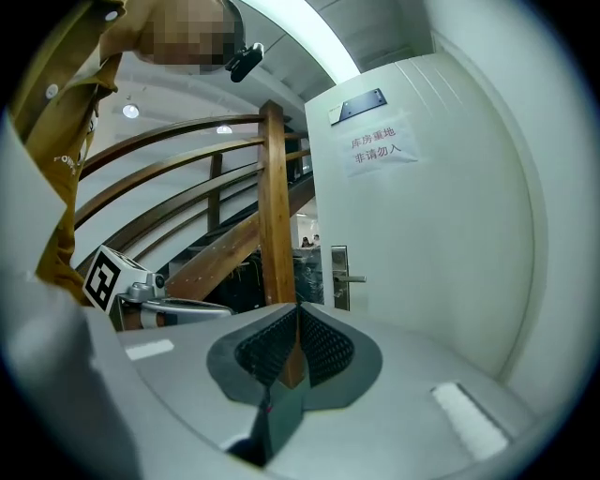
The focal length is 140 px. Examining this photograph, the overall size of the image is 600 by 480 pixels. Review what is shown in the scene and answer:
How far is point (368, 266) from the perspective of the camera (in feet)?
1.716

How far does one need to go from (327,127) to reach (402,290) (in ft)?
2.642

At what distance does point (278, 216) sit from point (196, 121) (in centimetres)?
73.5

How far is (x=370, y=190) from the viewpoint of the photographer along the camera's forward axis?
0.512 m

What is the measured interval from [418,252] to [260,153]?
108.1 cm

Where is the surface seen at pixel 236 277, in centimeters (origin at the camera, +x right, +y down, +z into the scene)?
(-58.0, 37.1, 119.9)

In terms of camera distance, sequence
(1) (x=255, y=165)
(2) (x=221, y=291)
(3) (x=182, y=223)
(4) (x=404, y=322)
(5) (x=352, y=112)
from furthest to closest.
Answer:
(3) (x=182, y=223) → (2) (x=221, y=291) → (1) (x=255, y=165) → (5) (x=352, y=112) → (4) (x=404, y=322)

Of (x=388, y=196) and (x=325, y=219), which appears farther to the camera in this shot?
(x=325, y=219)

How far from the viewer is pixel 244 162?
2037 mm

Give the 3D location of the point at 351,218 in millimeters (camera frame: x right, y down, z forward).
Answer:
(210, -76, 568)

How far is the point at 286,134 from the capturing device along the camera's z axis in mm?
1089

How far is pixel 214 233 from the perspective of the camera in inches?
57.73

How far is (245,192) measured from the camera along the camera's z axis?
2202mm

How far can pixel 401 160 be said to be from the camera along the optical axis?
0.426m

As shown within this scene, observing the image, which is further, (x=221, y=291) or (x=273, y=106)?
(x=221, y=291)

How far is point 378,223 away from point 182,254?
193.6 cm

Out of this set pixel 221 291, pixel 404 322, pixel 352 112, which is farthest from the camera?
pixel 221 291

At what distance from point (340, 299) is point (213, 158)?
2486 mm

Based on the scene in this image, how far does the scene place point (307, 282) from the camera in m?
1.302

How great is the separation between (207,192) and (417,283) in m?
0.975

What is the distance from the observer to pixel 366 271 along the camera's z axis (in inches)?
20.85

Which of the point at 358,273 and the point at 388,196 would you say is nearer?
the point at 388,196

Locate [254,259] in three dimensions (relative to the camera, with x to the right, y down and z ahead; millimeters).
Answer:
(-429, 205, 1275)
